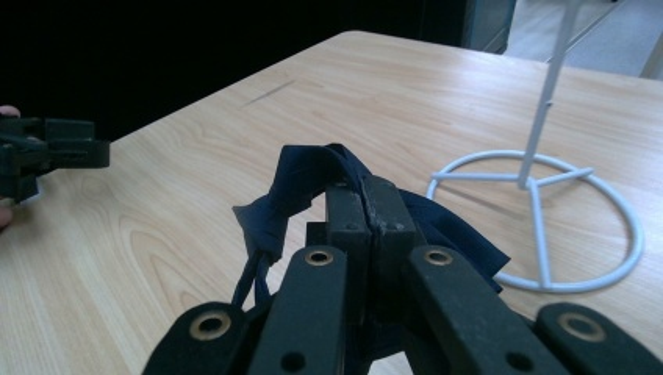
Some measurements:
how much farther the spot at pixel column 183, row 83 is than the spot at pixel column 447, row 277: 0.93 m
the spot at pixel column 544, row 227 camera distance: 0.23 m
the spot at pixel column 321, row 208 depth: 0.27 m
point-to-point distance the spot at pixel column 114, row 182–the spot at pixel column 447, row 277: 0.37 m
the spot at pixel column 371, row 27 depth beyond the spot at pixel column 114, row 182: 1.01 m
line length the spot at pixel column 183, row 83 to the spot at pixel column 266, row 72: 0.61 m
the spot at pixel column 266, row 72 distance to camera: 0.50 m
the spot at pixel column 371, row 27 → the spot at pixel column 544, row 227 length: 1.30 m
